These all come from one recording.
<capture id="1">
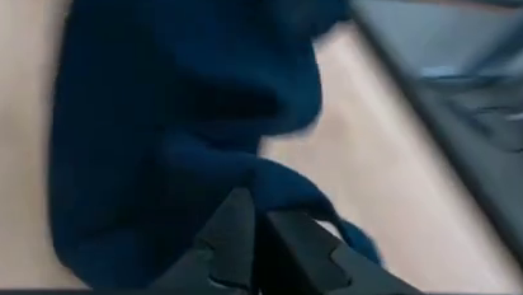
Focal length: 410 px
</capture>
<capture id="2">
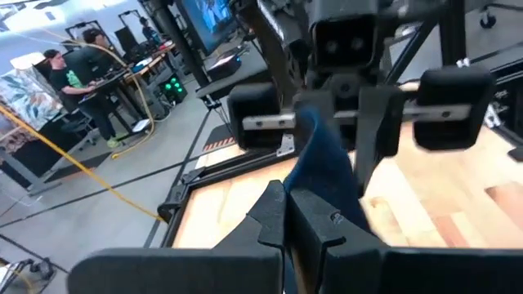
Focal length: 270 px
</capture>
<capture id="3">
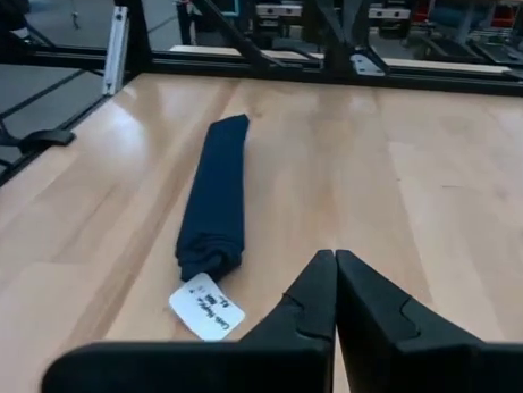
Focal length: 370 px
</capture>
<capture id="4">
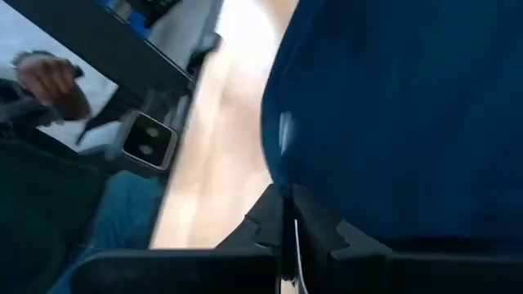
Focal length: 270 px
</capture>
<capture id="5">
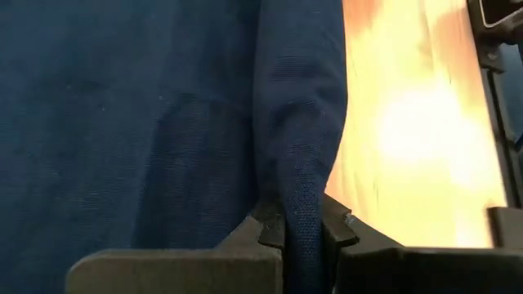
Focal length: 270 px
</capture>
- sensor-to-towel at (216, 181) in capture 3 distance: 355mm
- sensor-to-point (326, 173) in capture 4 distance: 128mm
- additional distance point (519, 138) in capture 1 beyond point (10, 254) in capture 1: 1977mm
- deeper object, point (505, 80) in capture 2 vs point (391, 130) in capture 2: Point (505, 80) in capture 2
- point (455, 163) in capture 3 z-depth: 421mm
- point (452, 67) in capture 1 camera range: 2394mm
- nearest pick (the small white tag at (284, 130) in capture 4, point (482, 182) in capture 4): Point (482, 182) in capture 4
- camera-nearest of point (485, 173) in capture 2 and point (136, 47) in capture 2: Point (485, 173) in capture 2
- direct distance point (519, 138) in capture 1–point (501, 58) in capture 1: 525mm
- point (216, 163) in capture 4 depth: 205mm
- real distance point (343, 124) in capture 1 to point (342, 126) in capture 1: 4mm
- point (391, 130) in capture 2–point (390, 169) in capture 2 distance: 415mm
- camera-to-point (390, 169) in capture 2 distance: 558mm
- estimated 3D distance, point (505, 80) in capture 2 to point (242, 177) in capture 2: 674mm
